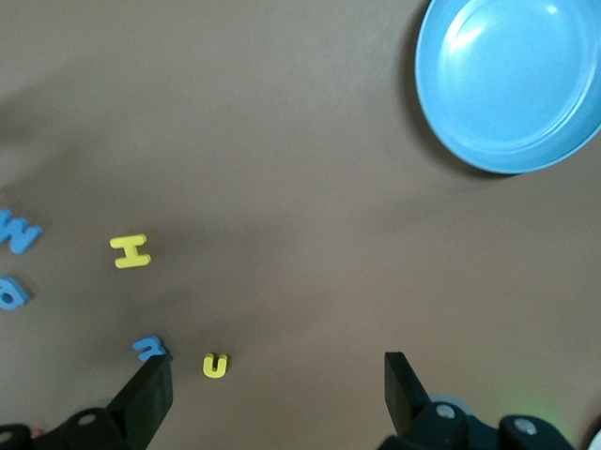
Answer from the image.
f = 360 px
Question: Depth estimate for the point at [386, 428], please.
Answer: around 42.4 cm

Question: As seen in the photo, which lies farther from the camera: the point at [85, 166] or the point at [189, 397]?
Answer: the point at [189, 397]

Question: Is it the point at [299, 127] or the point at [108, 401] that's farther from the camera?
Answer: the point at [108, 401]

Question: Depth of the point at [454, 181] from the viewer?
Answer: around 35.9 cm

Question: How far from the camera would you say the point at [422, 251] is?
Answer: around 37.4 cm

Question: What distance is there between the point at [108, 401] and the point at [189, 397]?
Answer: around 8.7 cm

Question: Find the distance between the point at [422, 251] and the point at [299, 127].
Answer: around 17.7 cm

